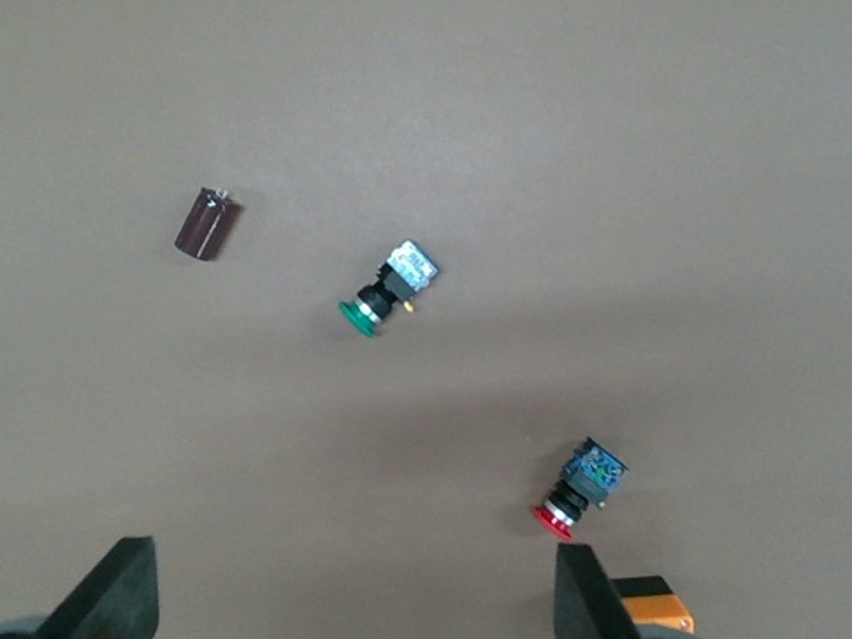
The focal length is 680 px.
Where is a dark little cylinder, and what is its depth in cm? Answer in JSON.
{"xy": [209, 223], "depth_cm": 52.3}
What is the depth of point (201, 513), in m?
0.58
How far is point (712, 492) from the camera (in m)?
0.56
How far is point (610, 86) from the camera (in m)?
0.53
